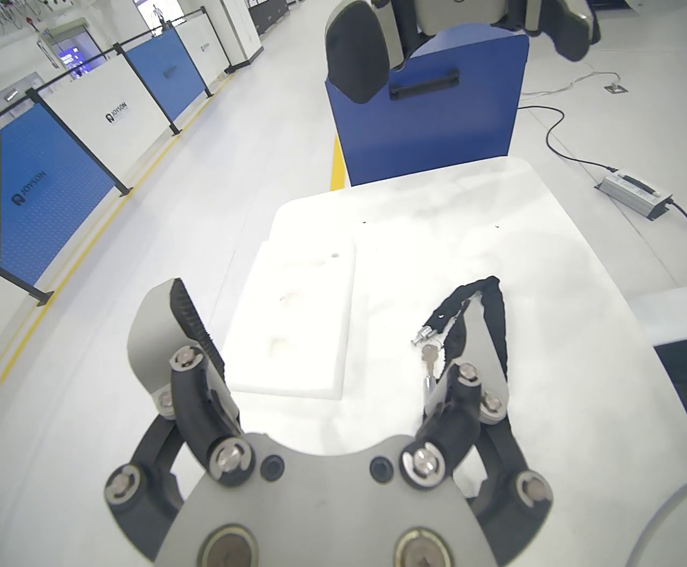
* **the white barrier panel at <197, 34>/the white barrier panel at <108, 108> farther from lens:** The white barrier panel at <197, 34>
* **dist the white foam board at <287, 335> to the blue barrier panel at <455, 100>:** 598 millimetres
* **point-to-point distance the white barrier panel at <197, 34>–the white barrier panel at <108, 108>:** 2798 millimetres
